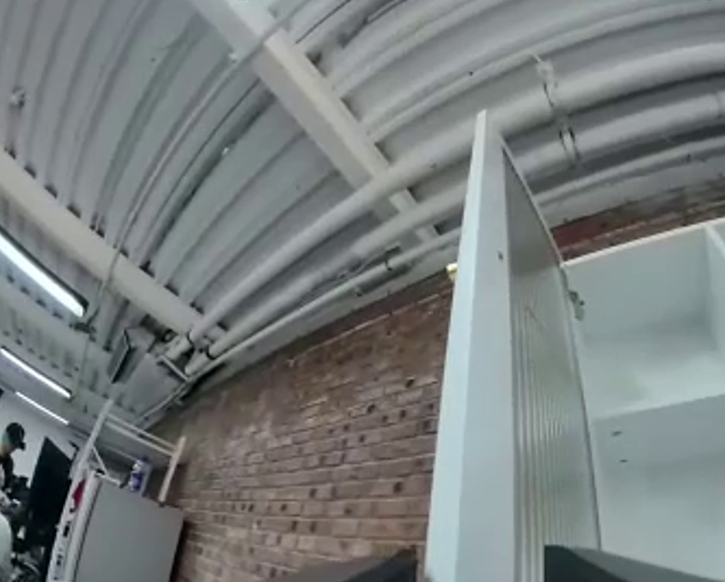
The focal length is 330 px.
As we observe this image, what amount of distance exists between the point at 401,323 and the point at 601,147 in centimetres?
96.3

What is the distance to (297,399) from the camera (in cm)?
154.9

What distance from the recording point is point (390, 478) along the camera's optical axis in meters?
0.848

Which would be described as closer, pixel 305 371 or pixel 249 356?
pixel 305 371

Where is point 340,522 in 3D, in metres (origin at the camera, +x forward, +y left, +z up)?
(0.870, 0.109, -0.685)

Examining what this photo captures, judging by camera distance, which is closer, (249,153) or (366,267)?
(366,267)

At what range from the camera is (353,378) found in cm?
132.9

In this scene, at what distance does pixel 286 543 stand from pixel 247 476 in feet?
1.790

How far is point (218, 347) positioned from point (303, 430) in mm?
1146

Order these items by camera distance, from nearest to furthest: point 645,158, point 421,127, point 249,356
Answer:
point 645,158 < point 421,127 < point 249,356

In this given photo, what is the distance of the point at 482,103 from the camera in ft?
4.166

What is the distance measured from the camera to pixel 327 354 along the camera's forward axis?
1.628 m

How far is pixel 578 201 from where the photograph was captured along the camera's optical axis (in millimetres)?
1025

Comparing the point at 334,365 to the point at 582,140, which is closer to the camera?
the point at 582,140

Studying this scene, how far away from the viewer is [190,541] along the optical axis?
1.490 metres

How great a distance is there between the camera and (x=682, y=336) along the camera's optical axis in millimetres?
452

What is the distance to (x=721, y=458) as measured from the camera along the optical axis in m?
0.267

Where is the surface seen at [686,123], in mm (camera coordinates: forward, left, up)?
(671, -877, 592)

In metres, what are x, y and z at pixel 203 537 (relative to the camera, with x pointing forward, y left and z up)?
(1.416, 0.915, -1.161)

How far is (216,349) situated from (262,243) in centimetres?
76.9

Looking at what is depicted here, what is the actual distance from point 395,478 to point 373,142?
1361mm

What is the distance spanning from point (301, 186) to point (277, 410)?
112.0cm

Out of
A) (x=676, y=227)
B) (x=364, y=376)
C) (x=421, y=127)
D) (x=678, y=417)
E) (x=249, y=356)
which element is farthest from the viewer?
(x=249, y=356)
